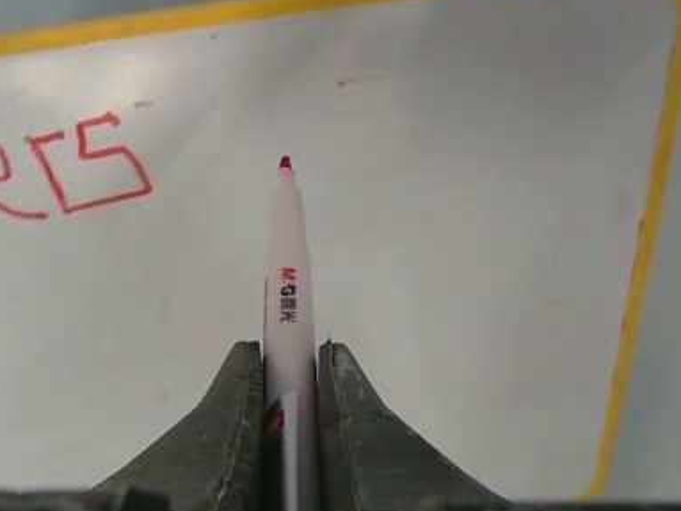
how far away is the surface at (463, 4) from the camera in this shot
The z-distance from the camera to the surface at (463, 4) is 23.5 cm.
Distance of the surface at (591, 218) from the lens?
The surface at (591, 218) has a depth from the camera of 28.5 cm.
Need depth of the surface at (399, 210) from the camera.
The range from the camera to the surface at (399, 210) is 27.6 cm.
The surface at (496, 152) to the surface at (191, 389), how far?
The segment joining the surface at (496, 152) and the surface at (191, 389) has a length of 15.4 cm.
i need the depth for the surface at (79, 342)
Measured from the camera, the surface at (79, 342) is 29.4 cm away.
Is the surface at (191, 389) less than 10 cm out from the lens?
nope
